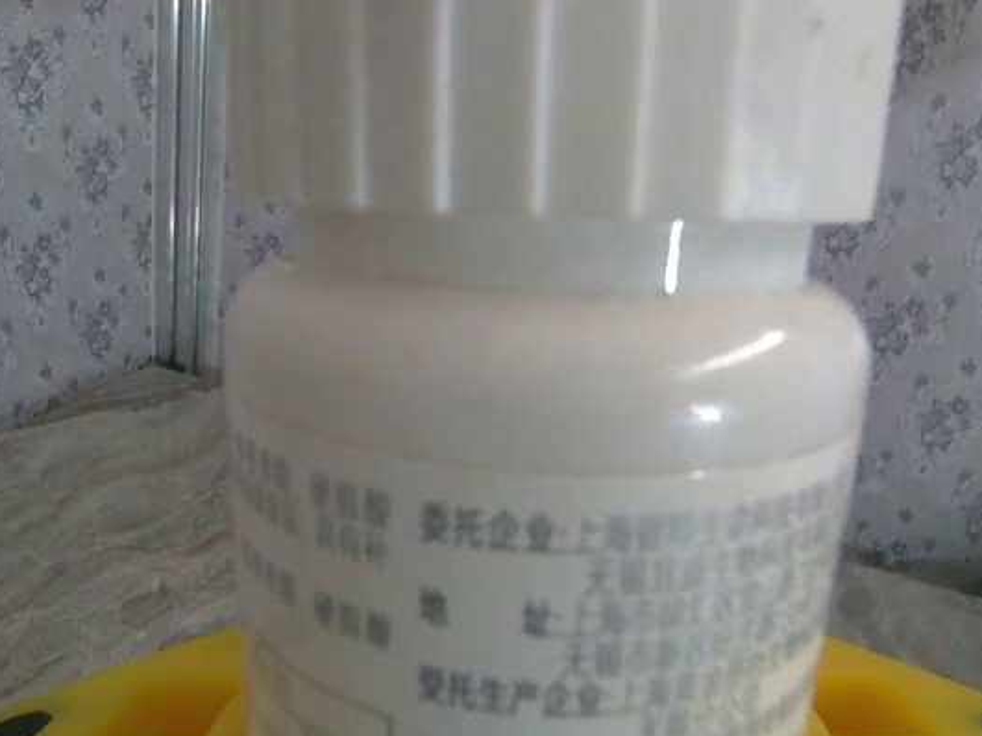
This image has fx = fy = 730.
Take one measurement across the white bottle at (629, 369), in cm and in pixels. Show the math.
Physical size ~ 4.7 cm
Opposite edges: (228, 369), (866, 369)
Size in the image = 866 - 228 = 638 px
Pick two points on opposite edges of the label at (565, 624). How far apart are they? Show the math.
Physical size ~ 4.4 cm
Opposite edges: (246, 609), (822, 637)
Size in the image = sqrt((822 - 246)**2 + (637 - 609)**2) = 577 px
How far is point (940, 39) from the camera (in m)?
0.467
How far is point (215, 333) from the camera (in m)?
0.686
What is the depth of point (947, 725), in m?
0.062
